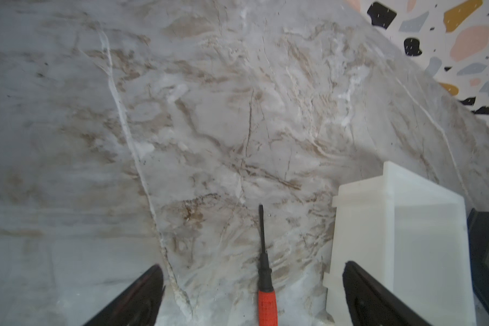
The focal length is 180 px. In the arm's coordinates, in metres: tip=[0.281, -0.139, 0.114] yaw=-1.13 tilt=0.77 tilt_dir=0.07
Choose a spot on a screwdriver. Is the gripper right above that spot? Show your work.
Screwdriver: pixel (267, 306)
Spot straight below the gripper: (219, 241)
Offset right in the picture ≈ 0.047 m
Offset up in the picture ≈ -0.058 m
Picture right, in the arm's axes = (cos(yaw), sin(yaw)) = (cos(-1.13), sin(-1.13)) = (0.427, -0.904)
Picture up, in the arm's axes = (-sin(yaw), cos(yaw)) = (0.904, 0.427)
Move = offset right × picture right + offset up × picture up = 0.047 × (0.427, -0.904) + (-0.058) × (0.904, 0.427) = (-0.032, -0.067) m
New position = tip + move = (0.281, -0.139) + (-0.032, -0.067) = (0.249, -0.206) m
Length of the move = √((-0.032)² + (-0.067)²) = 0.074 m
Lined up (within 0.02 m)? 0.074 ≥ 0.02, so no
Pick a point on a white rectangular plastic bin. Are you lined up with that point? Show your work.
White rectangular plastic bin: pixel (401, 226)
Spot straight below the gripper: (219, 241)
Offset right in the picture ≈ 0.253 m
Offset up in the picture ≈ 0.009 m
Picture right, in the arm's axes = (cos(yaw), sin(yaw)) = (cos(-1.13), sin(-1.13)) = (0.427, -0.904)
Picture up, in the arm's axes = (-sin(yaw), cos(yaw)) = (0.904, 0.427)
Move = offset right × picture right + offset up × picture up = 0.253 × (0.427, -0.904) + 0.009 × (0.904, 0.427) = (0.116, -0.225) m
New position = tip + move = (0.281, -0.139) + (0.116, -0.225) = (0.397, -0.364) m
Length of the move = √(0.116² + (-0.225)²) = 0.253 m
Lined up (within 0.02 m)? 0.253 ≥ 0.02, so no
